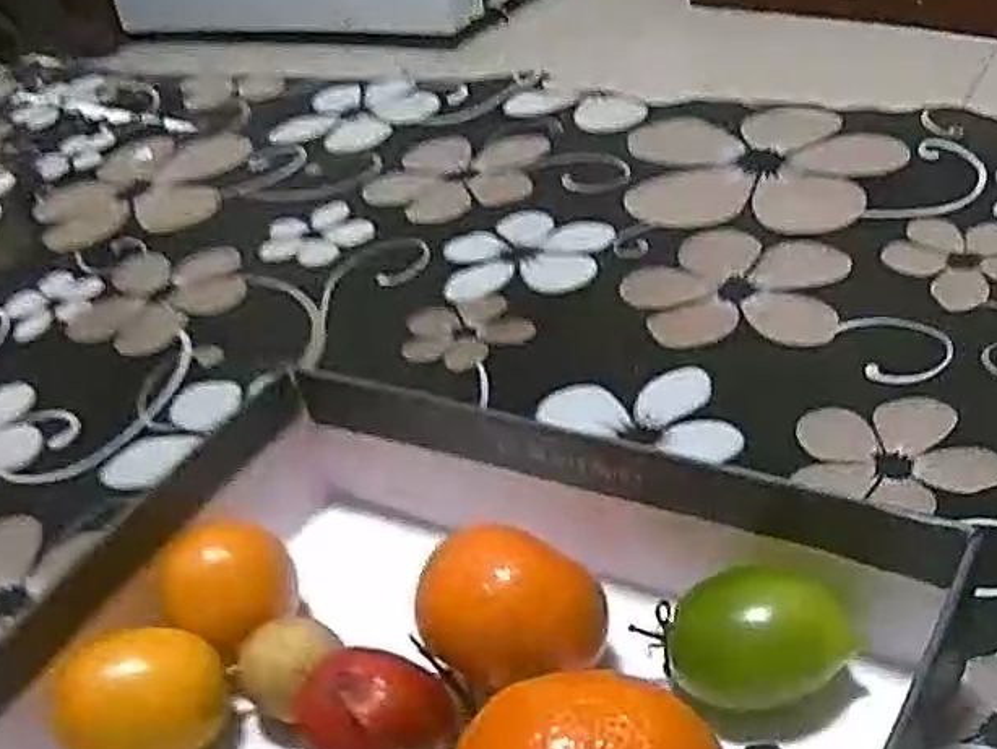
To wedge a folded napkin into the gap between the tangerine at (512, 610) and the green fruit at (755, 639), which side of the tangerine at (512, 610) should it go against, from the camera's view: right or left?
right
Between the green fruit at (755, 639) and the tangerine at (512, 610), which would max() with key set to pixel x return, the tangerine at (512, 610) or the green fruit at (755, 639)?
the green fruit
